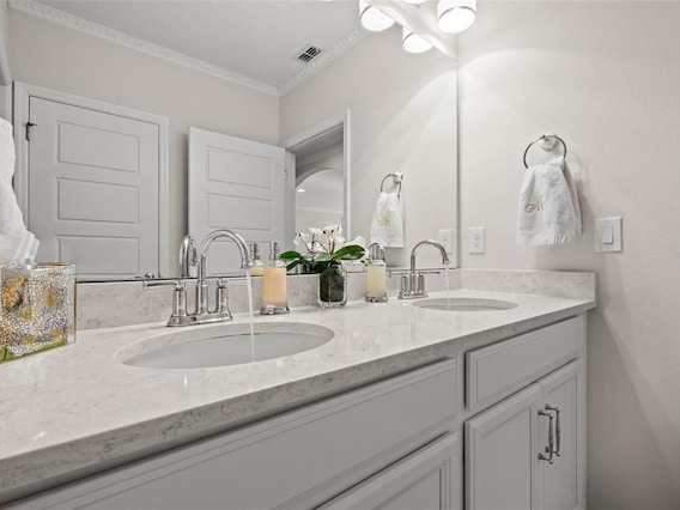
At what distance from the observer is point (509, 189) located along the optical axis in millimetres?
1584

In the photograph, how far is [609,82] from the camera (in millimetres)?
1325

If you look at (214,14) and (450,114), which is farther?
(450,114)

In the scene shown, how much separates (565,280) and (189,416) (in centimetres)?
141

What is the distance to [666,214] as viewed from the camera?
3.97ft

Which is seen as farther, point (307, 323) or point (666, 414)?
point (666, 414)

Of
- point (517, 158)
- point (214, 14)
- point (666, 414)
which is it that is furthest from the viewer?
point (517, 158)

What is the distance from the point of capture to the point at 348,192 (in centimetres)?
142

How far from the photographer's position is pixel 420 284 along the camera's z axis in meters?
1.45

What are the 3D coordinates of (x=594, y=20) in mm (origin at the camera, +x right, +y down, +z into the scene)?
(909, -837, 1365)

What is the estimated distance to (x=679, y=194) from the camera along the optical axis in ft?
3.89

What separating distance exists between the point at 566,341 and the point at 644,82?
2.92 feet

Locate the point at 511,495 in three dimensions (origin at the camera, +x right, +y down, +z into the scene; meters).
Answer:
(0.41, 0.58, 0.91)

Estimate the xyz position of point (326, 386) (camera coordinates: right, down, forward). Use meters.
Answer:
(-0.02, 0.18, 0.51)

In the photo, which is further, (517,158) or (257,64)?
(517,158)

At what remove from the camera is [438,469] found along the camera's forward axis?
2.34 feet

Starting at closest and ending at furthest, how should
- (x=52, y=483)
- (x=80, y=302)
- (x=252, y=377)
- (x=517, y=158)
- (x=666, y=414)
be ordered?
(x=52, y=483) < (x=252, y=377) < (x=80, y=302) < (x=666, y=414) < (x=517, y=158)

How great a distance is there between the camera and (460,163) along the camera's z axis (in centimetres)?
176

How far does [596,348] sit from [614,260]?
32cm

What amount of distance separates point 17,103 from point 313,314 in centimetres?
79

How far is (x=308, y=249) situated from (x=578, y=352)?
97 centimetres

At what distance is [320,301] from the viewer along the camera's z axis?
1.16 meters

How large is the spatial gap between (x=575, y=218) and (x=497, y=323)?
0.72 m
